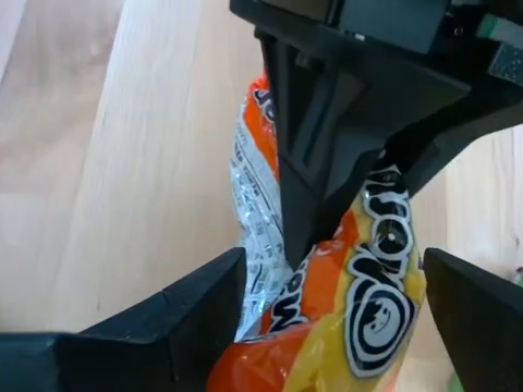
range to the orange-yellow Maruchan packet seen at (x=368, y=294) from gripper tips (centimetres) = 3.0
